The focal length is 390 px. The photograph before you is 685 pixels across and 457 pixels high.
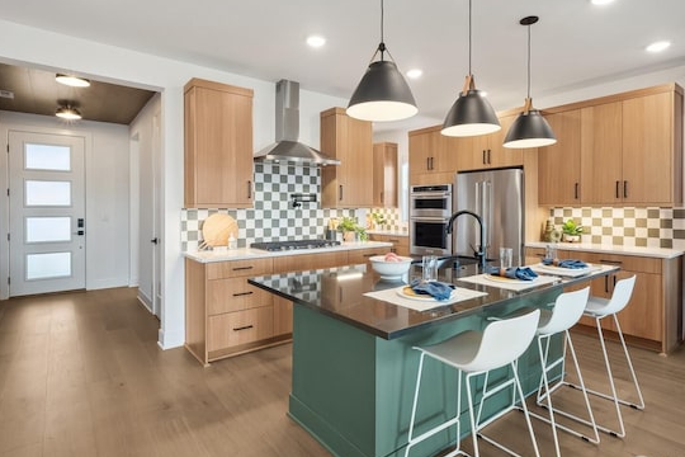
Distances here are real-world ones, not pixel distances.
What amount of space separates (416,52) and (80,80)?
3297 mm

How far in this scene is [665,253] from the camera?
3.51 m

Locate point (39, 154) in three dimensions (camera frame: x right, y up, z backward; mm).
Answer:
(-4429, 1091, -5575)

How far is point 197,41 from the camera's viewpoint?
3180mm

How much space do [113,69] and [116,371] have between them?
2.52m

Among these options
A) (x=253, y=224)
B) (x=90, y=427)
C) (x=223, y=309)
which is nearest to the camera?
(x=90, y=427)

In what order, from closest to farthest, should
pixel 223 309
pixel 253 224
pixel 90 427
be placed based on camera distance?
1. pixel 90 427
2. pixel 223 309
3. pixel 253 224

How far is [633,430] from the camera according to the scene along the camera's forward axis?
89.4 inches

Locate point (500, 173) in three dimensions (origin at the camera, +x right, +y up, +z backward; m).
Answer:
(1.82, 0.64, -4.43)

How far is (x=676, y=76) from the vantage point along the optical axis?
3.73m

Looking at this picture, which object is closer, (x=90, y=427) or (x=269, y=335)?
(x=90, y=427)

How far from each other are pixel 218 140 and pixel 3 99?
10.7 feet

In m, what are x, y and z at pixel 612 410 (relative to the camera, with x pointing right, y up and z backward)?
(1.70, -1.15, -2.49)

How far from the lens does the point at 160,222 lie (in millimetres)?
4104

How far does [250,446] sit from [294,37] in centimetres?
291

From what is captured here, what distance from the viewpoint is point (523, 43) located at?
3.23 meters

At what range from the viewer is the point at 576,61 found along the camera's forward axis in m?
3.63

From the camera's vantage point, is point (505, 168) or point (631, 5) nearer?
point (631, 5)

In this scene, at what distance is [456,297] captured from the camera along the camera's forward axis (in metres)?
1.80

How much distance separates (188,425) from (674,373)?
3.58 m

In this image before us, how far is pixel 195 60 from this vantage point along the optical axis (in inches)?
141

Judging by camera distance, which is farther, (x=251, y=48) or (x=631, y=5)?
(x=251, y=48)

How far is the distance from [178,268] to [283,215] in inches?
49.0
